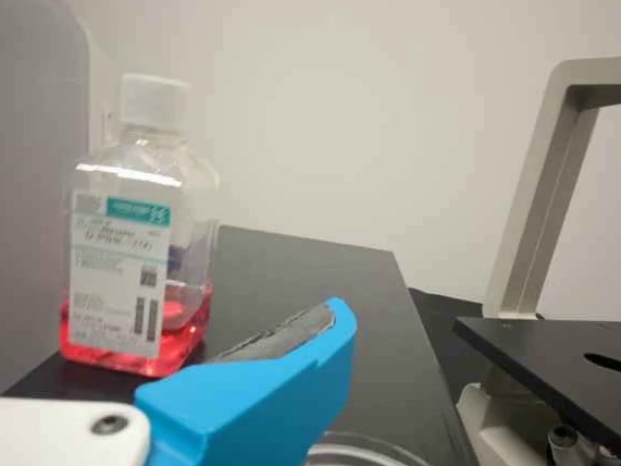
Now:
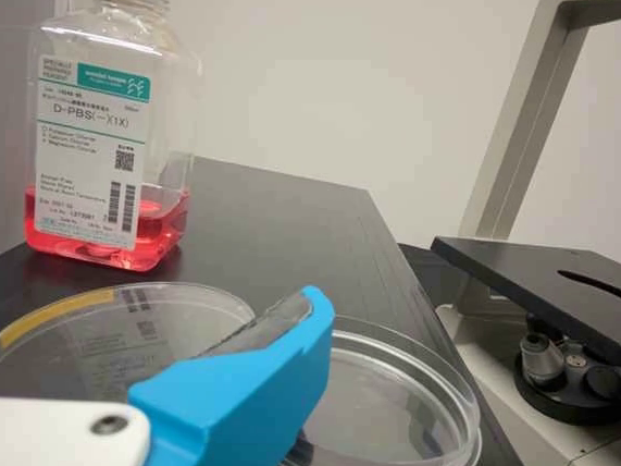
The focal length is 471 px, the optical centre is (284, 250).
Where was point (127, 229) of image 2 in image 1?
[151, 339]
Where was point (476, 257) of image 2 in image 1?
[497, 342]
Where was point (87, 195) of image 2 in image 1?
[115, 310]
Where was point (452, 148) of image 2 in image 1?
[481, 196]
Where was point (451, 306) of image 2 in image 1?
[479, 385]
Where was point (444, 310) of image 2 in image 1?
[471, 391]
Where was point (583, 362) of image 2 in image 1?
[615, 455]
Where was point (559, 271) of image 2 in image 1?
[586, 355]
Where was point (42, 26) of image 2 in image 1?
[77, 165]
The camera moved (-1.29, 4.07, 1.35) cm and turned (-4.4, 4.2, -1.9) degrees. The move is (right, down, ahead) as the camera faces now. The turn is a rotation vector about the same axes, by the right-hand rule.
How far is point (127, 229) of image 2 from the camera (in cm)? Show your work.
Match in image 1: (151, 339)
Lens distortion: small
Without the rotation = (151, 339) rotated by (4.4, -4.2, 1.9) degrees = (112, 299)
Parallax in y = 299 - 229 = 70 px
Pixels from centre = 299 - 250 = 49 px
Depth = (focal length * move down - pixels from centre * move ahead) / parallax = (471 * 4.07 - 49 * 1.35) / 70 = (1916.97 - 66.15) / 70 = 1850.82 / 70 = 26.4 cm
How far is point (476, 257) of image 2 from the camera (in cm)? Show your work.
Match in image 1: (497, 342)
Lens distortion: small
Without the rotation = (497, 342) rotated by (4.4, -4.2, 1.9) degrees = (452, 309)
Parallax in y = 309 - 257 = 52 px
Pixels from centre = 309 - 250 = 59 px
Depth = (focal length * move down - pixels from centre * move ahead) / parallax = (471 * 4.07 - 59 * 1.35) / 52 = (1916.97 - 79.65) / 52 = 1837.32 / 52 = 35.3 cm
